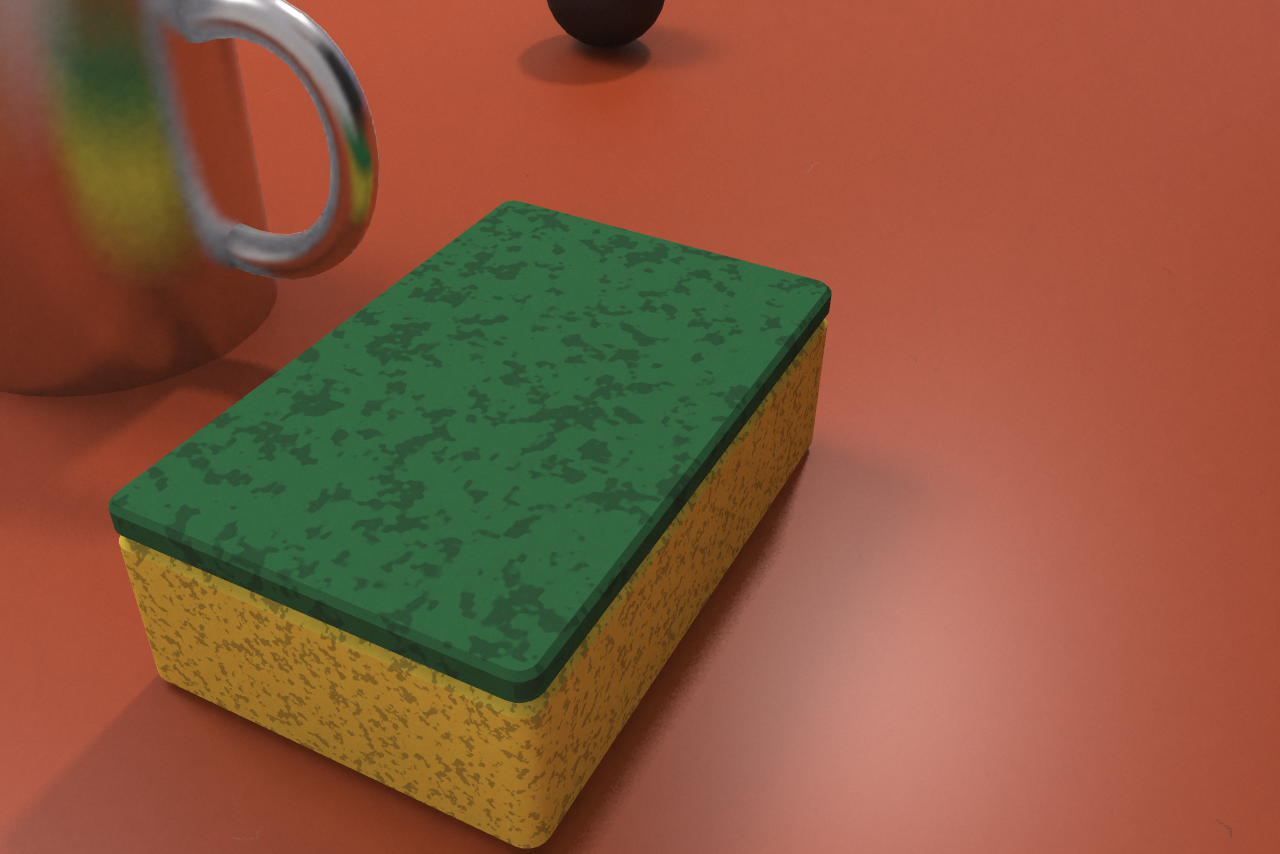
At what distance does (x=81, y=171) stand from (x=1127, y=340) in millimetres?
233

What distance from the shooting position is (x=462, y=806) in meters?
0.183

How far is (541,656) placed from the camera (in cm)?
16.3

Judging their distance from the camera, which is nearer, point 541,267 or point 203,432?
point 203,432

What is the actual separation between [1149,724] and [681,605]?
0.259ft

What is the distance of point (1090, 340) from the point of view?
299mm

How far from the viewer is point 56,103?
235 mm

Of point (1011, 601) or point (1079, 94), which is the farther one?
point (1079, 94)

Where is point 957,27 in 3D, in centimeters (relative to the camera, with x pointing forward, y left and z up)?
(47.1, -11.9, 15.0)

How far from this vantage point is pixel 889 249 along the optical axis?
332 millimetres

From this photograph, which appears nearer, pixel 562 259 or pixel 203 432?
pixel 203 432

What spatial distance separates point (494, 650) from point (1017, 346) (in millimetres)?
177

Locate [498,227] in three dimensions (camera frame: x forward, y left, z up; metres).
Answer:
(0.256, 0.029, 0.041)

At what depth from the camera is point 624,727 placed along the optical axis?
20.3 centimetres

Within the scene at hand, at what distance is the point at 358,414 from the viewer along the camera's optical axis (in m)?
0.204

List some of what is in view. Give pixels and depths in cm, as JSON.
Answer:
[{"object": "mug", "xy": [154, 186], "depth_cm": 25.4}]

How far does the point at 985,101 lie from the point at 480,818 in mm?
316

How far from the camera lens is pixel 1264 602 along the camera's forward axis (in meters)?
0.229
